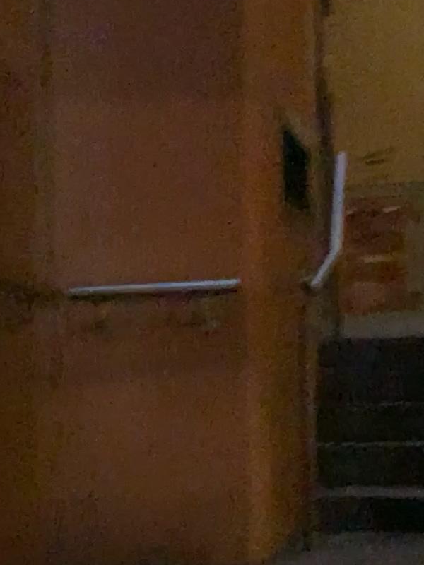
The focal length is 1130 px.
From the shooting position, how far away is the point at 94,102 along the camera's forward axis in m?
3.40

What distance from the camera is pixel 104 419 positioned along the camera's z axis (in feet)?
10.8

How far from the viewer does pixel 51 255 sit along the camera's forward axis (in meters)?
3.33

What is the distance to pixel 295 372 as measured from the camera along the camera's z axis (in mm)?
3480

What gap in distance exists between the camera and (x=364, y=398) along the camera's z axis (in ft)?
15.6

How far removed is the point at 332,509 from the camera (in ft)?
13.0

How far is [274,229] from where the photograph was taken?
11.0 feet

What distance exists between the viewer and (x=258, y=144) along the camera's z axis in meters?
3.34
